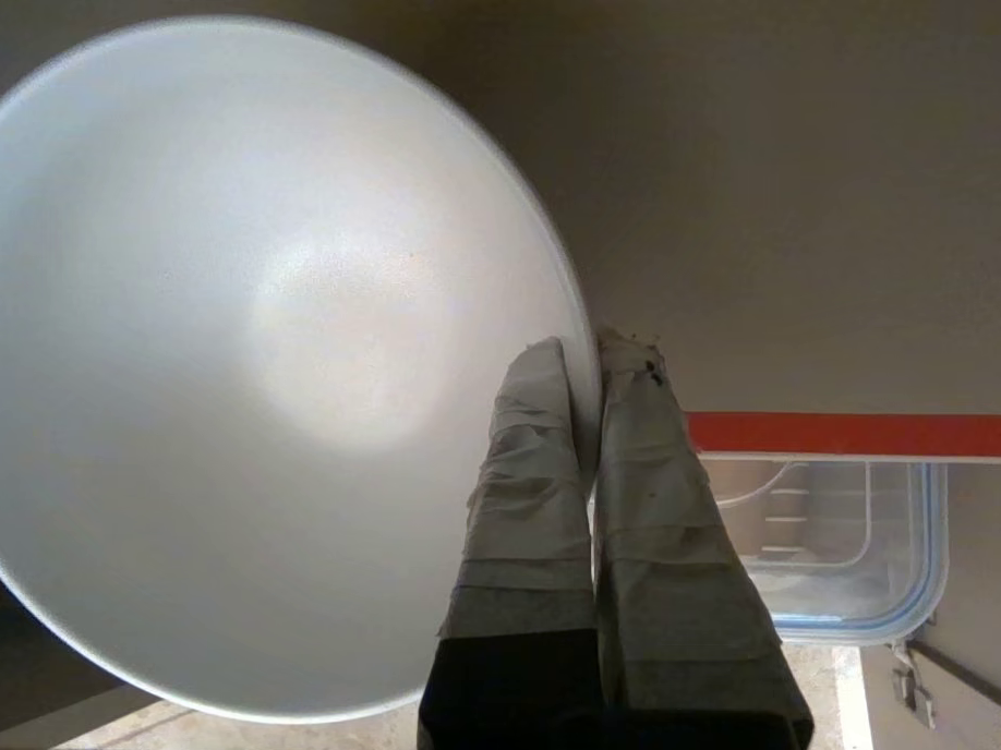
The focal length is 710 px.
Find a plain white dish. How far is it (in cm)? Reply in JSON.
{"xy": [242, 279], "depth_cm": 16.1}
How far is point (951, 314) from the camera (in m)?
0.164
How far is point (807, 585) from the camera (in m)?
0.335
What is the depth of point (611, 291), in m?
0.180
